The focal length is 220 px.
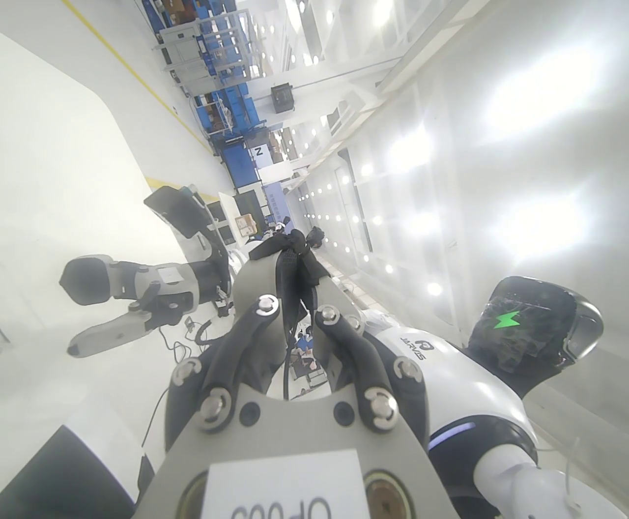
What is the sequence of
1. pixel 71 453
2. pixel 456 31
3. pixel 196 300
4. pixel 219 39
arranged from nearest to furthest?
pixel 196 300 → pixel 71 453 → pixel 456 31 → pixel 219 39

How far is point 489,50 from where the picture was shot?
3.05 meters

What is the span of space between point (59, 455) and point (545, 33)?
16.488ft

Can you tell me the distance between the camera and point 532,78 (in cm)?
273.1

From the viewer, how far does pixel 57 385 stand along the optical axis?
0.29 meters

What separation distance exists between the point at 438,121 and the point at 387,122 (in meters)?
1.33

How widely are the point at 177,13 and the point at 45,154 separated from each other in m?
5.54

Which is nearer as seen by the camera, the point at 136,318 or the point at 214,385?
the point at 214,385

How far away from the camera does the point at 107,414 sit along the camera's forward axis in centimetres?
65.4

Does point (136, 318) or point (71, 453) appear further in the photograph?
point (71, 453)

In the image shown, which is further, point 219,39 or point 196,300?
point 219,39

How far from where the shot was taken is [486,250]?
371.5cm

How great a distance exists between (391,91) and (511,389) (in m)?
5.88

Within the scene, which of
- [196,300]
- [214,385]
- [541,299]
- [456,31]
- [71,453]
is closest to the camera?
[214,385]

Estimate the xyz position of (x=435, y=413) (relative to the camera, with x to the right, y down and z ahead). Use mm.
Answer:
(224, 262, 370)

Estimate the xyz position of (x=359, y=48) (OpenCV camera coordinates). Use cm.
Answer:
(120.5, -439.8, 459.9)

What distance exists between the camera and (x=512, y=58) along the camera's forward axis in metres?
2.85

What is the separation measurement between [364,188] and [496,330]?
6.39 meters

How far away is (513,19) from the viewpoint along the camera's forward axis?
2.76 meters

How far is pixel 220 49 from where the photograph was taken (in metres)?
4.25

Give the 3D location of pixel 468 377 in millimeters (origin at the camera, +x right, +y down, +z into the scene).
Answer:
(306, 221, 405)

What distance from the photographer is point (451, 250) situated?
4.30 meters

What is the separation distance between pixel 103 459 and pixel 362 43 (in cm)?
658.4
